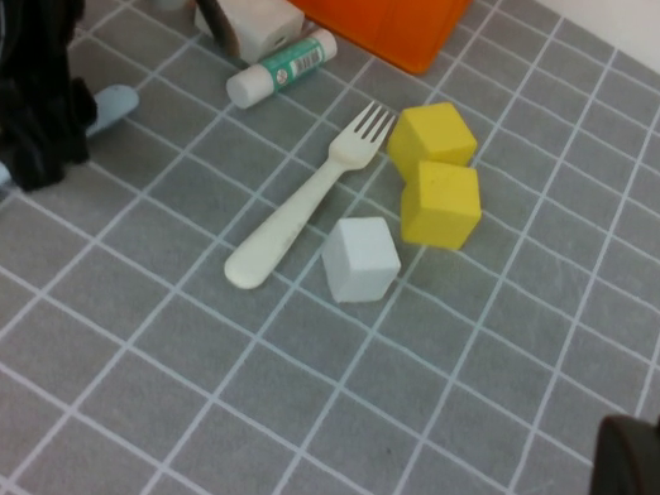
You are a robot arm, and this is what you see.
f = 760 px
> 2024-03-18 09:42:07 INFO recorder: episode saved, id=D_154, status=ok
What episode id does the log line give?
The log line gives the episode id as D_154.
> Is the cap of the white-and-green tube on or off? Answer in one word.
On
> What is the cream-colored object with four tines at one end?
It is a fork.
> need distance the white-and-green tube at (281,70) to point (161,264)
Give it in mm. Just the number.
153
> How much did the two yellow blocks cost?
The photo doesn't show what the yellow blocks cost, so I can't tell.
